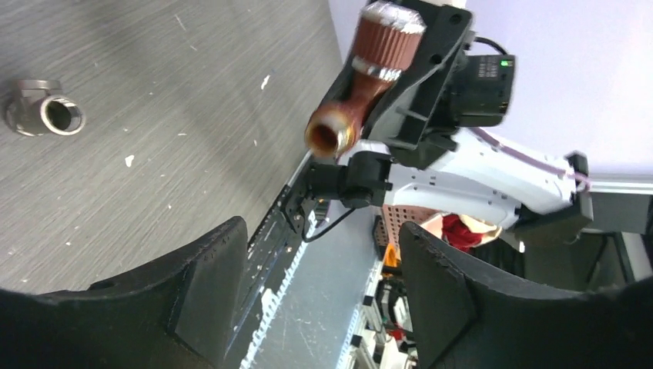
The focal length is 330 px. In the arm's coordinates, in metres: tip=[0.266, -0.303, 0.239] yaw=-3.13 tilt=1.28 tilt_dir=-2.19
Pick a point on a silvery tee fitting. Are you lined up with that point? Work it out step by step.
Silvery tee fitting: pixel (44, 113)
Spot straight below the gripper: (61, 211)
Offset right in the image ~ -0.031 m
Offset up in the image ~ 0.063 m
Image right, in the arm's axes = (cos(yaw), sin(yaw)) = (cos(-3.13), sin(-3.13)) = (-1.000, -0.012)
Image up, in the arm's axes = (-sin(yaw), cos(yaw)) = (0.012, -1.000)
Move = offset right * image right + offset up * image up = -0.031 * (-1.000, -0.012) + 0.063 * (0.012, -1.000) = (0.032, -0.063) m
Goal = tip + move = (0.266, -0.303) + (0.032, -0.063) = (0.298, -0.366) m
Distance to move = sqrt(0.032**2 + (-0.063)**2) = 0.071 m
Lined up (within 0.02 m)? 0.071 >= 0.02, so no
